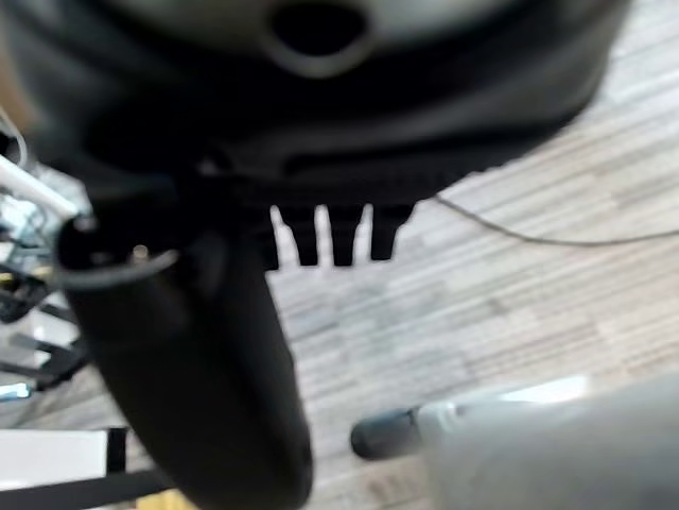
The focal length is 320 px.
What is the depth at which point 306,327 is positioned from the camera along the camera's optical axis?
0.636 metres

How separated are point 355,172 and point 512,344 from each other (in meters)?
0.551

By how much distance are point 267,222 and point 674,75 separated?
949 mm

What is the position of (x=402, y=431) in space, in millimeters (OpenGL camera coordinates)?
(101, -266, -513)

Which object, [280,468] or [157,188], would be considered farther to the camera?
[280,468]

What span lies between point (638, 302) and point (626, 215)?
156 millimetres

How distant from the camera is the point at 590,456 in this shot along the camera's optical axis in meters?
0.182

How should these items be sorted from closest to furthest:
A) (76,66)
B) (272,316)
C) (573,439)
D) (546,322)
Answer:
(76,66) → (272,316) → (573,439) → (546,322)

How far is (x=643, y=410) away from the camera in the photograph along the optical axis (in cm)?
18.7

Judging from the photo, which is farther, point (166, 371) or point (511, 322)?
point (511, 322)

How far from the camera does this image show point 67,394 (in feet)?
2.414

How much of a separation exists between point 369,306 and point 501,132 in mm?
567

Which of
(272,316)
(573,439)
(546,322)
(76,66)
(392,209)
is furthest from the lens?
(546,322)

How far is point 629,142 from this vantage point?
60.0 cm

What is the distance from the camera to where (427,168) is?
0.210 ft

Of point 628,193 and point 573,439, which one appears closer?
point 573,439

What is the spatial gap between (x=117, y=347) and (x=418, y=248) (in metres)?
0.613

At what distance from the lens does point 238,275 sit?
0.068m

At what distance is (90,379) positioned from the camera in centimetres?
73.4

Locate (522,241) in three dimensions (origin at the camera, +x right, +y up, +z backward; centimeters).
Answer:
(33.0, 4.1, -58.1)

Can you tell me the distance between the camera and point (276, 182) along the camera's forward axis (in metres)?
0.063

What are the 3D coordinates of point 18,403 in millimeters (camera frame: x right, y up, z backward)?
(-777, -336, -771)
